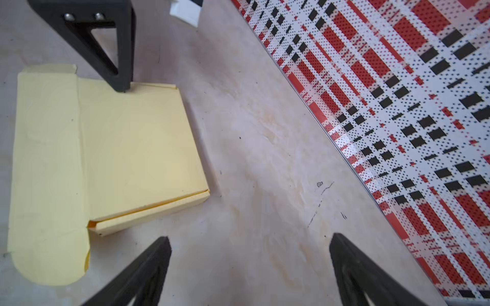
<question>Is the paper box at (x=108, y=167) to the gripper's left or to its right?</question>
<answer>left</answer>
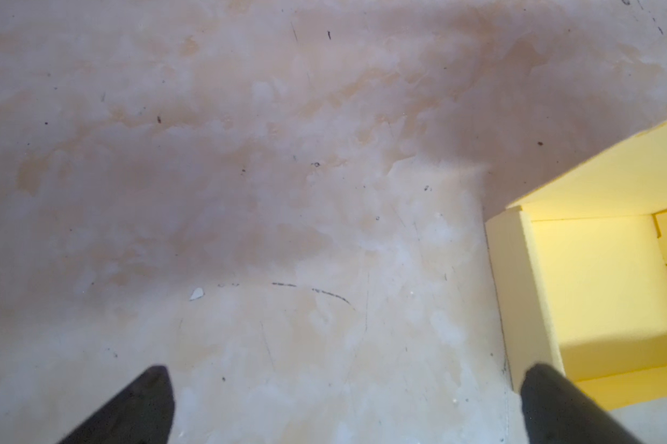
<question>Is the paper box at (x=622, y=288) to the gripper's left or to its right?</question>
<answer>right</answer>
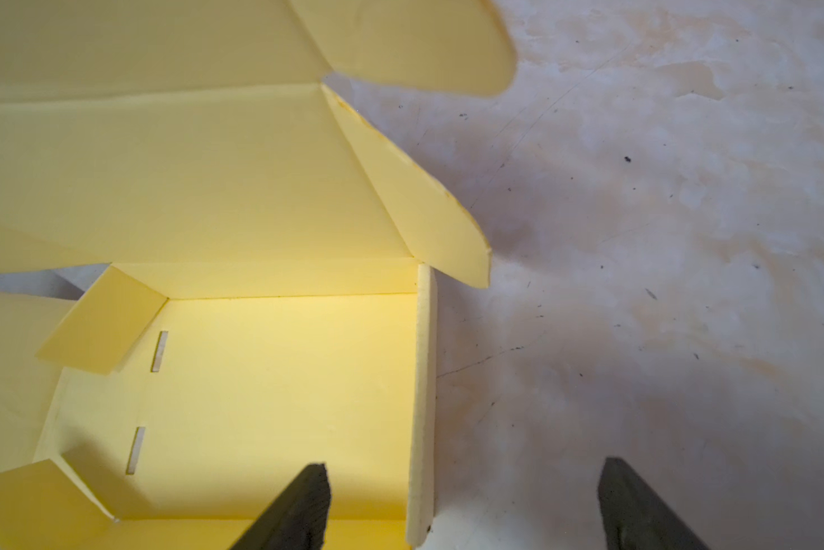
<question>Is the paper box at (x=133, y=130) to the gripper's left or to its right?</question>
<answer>left</answer>
